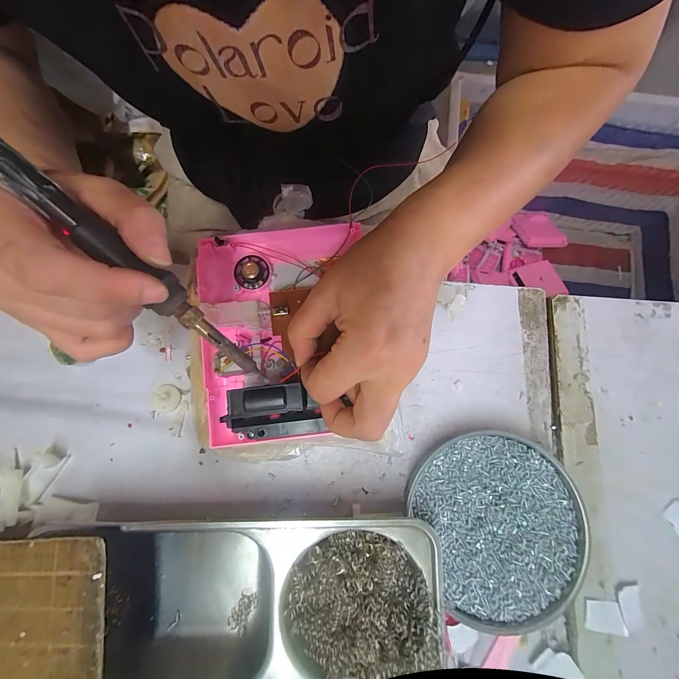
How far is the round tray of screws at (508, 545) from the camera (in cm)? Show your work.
Opposite edges: (498, 431), (498, 634)
Physical size ≈ 16.2 cm
Apparent size = 634 − 431 = 203 px
Focal length ≈ 290 px
Depth = focal length × physical size / apparent size = 290 × 16.2 / 203 = 23.1 cm
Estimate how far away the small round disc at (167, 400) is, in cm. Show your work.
Opposite edges: (153, 398), (182, 398)
Physical size ≈ 2.5 cm
Apparent size = 182 − 153 = 29 px
Depth = focal length × physical size / apparent size = 290 × 2.5 / 29 = 25.0 cm
